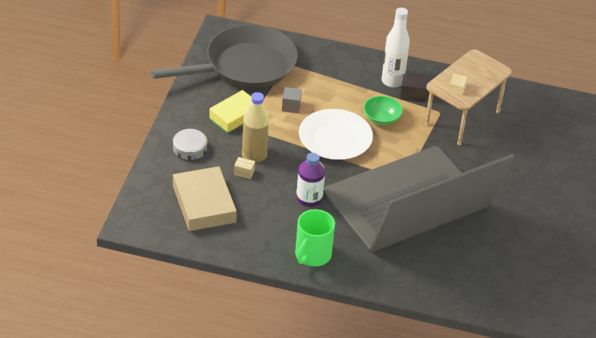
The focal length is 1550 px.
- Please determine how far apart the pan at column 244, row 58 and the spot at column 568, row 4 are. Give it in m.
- around 2.07 m
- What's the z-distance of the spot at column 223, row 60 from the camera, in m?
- around 4.13 m
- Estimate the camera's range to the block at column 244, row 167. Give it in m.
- around 3.80 m
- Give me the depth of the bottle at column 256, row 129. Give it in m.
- around 3.79 m
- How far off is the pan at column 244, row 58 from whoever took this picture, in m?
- around 4.15 m
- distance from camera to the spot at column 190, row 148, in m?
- around 3.84 m
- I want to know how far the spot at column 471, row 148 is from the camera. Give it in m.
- around 3.95 m
